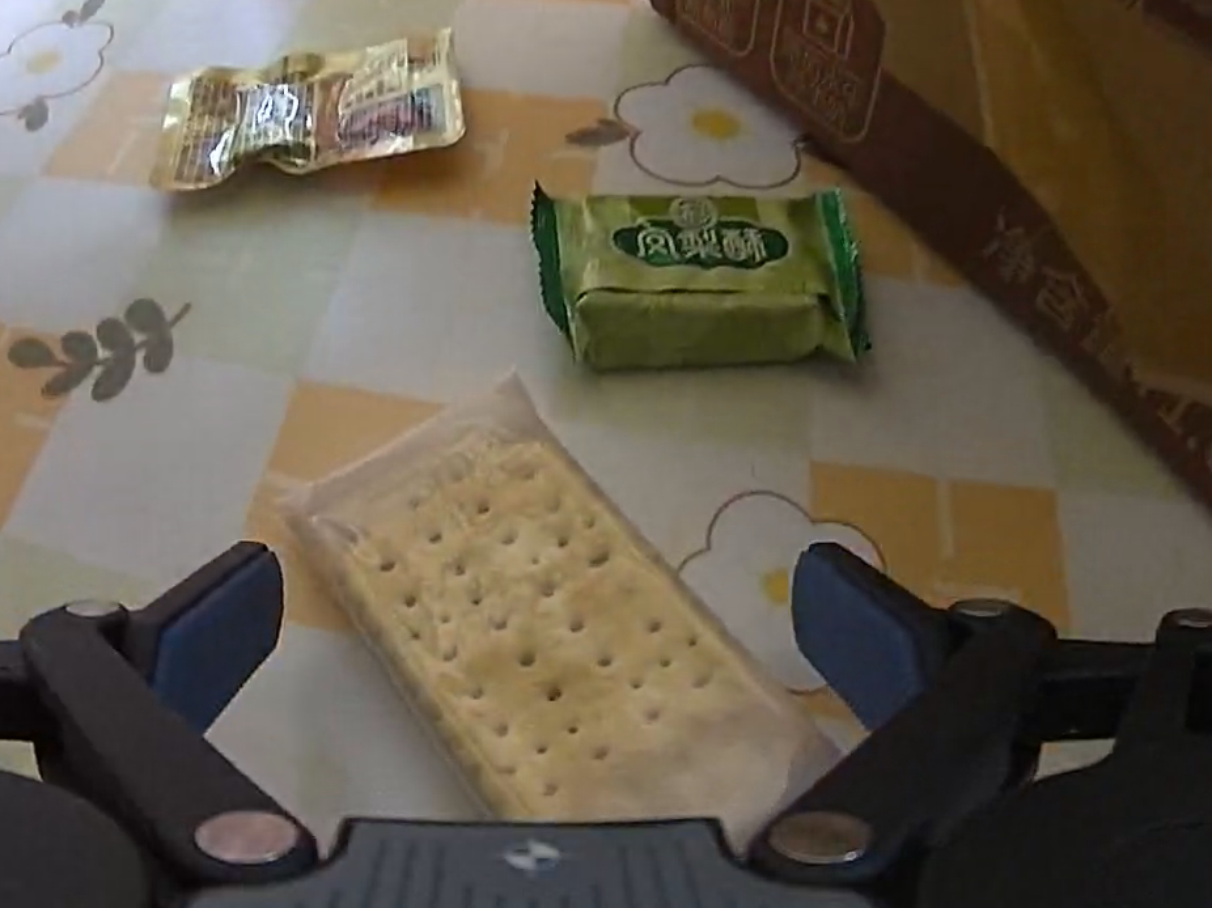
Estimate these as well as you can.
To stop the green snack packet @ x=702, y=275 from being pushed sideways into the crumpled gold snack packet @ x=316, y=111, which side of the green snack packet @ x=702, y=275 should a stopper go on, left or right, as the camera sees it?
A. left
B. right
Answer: A
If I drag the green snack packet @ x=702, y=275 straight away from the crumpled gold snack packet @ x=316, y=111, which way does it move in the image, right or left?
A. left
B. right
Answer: B
